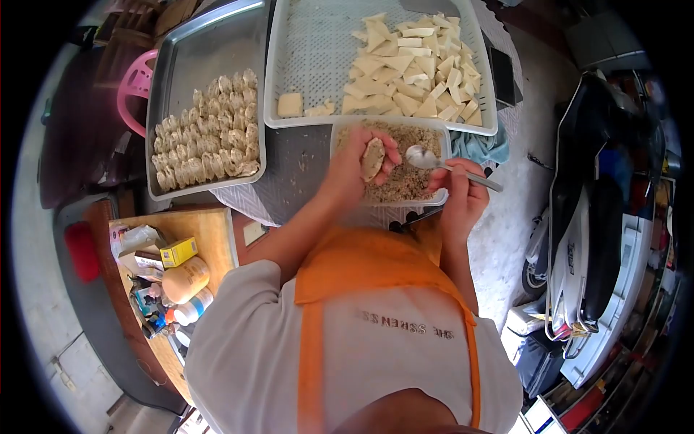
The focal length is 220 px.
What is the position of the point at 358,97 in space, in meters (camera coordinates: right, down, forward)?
(0.014, -0.241, 0.359)

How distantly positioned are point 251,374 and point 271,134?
1.337 feet

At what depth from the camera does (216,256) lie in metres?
0.59

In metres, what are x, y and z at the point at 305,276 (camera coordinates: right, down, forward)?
(-0.050, 0.053, 0.238)

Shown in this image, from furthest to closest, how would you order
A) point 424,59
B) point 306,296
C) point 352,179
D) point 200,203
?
1. point 200,203
2. point 424,59
3. point 352,179
4. point 306,296

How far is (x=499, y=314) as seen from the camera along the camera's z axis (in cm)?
133.2

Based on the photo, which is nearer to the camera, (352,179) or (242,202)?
(352,179)

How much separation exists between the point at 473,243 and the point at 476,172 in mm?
1166

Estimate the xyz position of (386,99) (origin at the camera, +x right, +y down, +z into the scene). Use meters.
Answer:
(0.065, -0.241, 0.360)

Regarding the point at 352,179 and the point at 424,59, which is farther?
the point at 424,59

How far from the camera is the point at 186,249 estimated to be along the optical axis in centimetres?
52.1

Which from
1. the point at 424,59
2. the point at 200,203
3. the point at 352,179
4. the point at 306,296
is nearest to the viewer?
the point at 306,296

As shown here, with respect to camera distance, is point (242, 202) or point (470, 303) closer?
point (470, 303)

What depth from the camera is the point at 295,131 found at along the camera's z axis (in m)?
0.40

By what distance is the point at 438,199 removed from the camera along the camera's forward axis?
1.255 feet

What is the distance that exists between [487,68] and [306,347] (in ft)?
1.92

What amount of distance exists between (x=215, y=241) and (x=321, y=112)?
490mm

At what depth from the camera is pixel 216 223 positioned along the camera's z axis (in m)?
0.57

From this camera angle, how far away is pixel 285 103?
0.36m

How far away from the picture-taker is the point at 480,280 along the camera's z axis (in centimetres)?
128.7

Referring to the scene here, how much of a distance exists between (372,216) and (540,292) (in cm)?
125.7

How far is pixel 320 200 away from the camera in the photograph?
293mm

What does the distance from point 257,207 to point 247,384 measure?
36.7 centimetres
